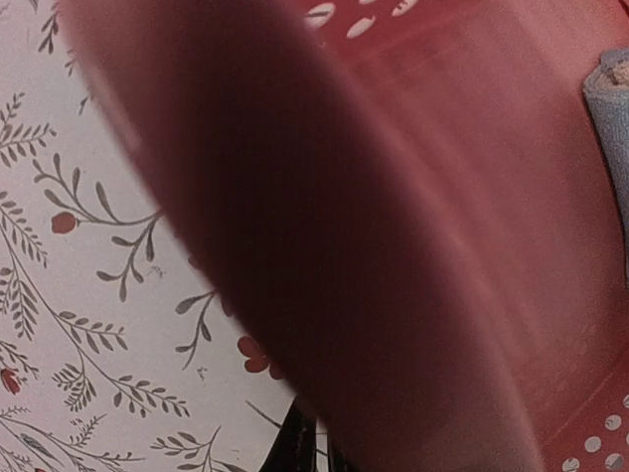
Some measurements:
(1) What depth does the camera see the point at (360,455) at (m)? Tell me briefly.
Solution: The point at (360,455) appears at a camera distance of 0.061 meters.
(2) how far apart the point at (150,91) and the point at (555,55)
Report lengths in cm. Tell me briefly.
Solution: distance from the point at (150,91) to the point at (555,55) is roughly 14.6 centimeters
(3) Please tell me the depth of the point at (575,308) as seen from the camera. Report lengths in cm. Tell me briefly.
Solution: Relative to the camera, the point at (575,308) sits at a depth of 10.8 centimeters.
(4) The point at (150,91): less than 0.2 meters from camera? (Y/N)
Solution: Y.
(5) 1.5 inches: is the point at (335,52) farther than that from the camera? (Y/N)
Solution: Y.
